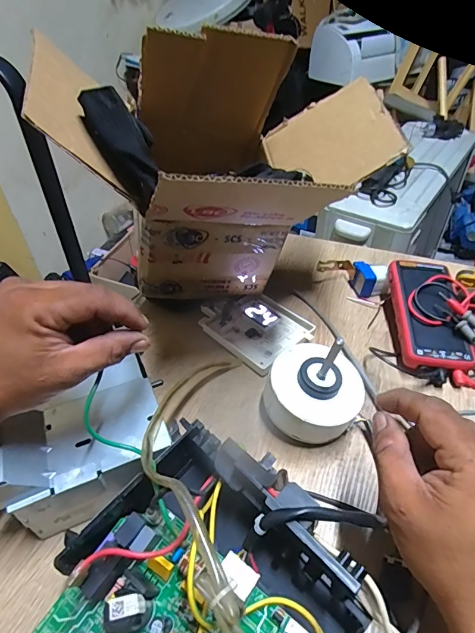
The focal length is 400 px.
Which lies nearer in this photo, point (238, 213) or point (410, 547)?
point (410, 547)

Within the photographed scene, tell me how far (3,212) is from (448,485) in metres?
1.464

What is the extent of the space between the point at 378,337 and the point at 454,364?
0.088m

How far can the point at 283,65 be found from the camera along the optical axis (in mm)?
408

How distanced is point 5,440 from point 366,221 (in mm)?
984

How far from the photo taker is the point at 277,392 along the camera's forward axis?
1.205 ft

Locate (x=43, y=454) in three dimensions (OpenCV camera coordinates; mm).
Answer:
(-155, 110, 322)

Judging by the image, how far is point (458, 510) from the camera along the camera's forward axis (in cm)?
22.4

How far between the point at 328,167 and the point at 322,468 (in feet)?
0.978

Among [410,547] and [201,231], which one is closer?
[410,547]

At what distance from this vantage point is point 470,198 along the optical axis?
5.511 feet

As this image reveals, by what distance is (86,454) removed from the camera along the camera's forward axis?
1.068ft

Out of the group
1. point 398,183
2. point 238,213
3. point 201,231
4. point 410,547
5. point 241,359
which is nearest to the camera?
point 410,547

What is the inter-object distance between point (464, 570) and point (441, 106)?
5.701ft

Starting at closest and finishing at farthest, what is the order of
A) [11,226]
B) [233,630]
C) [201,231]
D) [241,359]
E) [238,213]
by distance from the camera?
[233,630], [238,213], [201,231], [241,359], [11,226]

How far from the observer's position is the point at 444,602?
22.8cm

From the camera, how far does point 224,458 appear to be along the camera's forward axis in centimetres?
29.3

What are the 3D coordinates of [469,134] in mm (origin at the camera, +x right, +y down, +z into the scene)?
(773, -605, 1346)

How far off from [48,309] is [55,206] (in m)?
0.617

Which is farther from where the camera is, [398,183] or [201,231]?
[398,183]

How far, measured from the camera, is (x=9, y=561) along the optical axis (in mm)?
329

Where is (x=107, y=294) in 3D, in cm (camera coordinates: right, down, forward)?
(-8.8, -1.5, 27.4)

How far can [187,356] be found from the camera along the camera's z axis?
18.73 inches
